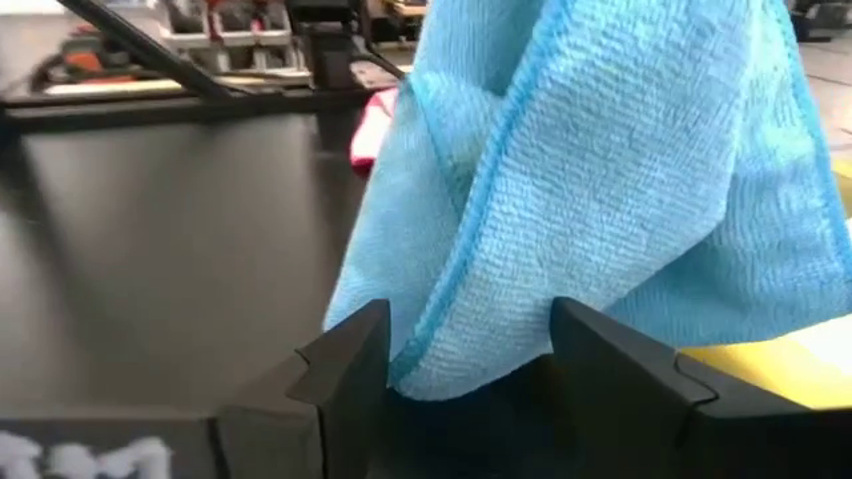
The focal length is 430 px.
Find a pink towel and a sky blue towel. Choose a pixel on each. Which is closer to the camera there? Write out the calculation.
Pink towel: pixel (370, 132), depth ≈ 43.0 cm
Sky blue towel: pixel (602, 173), depth ≈ 10.2 cm
Compare the depths: 10.2 < 43.0
Closer: sky blue towel
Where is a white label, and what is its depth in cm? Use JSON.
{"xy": [143, 458], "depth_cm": 3.6}
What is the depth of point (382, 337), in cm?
9.4
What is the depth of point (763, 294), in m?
0.127
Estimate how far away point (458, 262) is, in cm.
10.1
